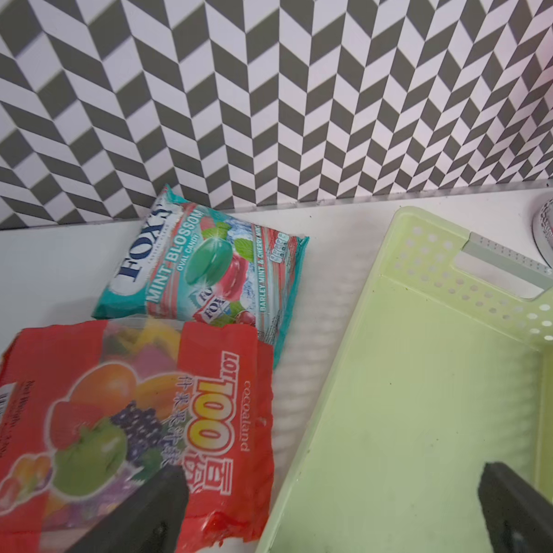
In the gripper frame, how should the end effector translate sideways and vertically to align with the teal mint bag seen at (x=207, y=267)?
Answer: 10.0cm to the left / 2.5cm down.
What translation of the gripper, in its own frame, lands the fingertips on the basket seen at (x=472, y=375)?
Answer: 15.3cm to the right / 11.6cm down / 17.3cm forward.
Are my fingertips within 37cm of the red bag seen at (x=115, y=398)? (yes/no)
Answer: Yes.
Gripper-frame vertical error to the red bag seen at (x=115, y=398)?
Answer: 6.0cm down.
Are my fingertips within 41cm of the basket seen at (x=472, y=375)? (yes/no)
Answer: Yes.
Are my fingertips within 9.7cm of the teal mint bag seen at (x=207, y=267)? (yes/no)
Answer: No.
